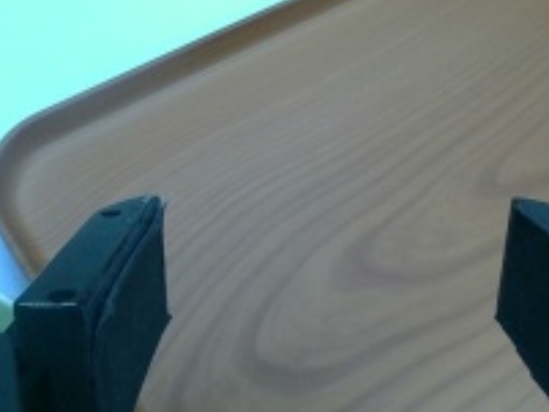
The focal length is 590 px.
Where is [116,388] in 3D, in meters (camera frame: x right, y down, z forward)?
(-0.021, 0.024, 0.079)

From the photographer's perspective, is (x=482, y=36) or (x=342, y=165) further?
(x=482, y=36)

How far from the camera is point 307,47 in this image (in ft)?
0.893

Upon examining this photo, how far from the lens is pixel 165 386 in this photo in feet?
0.628

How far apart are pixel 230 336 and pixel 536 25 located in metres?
0.223

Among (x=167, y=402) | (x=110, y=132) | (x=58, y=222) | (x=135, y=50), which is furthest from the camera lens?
(x=135, y=50)

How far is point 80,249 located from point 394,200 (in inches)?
6.73

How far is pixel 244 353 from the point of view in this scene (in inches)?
7.87

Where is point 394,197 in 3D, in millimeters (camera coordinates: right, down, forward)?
(48, -3, 238)

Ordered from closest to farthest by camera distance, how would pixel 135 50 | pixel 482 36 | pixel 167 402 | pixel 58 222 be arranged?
pixel 167 402 < pixel 58 222 < pixel 135 50 < pixel 482 36

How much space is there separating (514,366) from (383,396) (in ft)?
0.166

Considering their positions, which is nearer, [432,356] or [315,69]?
[432,356]

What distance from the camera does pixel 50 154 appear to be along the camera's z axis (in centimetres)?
22.8

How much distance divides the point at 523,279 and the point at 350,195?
14.3cm

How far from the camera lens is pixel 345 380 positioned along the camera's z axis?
0.655 ft

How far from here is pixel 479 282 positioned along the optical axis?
0.224 meters

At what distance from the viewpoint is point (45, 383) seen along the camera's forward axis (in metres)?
0.072

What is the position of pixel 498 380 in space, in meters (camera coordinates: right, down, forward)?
(0.078, 0.061, 0.206)

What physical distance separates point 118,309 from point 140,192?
15.0 cm

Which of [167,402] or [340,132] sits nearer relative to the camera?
[167,402]

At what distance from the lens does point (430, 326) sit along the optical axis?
0.213 m

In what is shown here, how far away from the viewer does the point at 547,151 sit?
0.260 meters

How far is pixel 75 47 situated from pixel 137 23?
31 mm
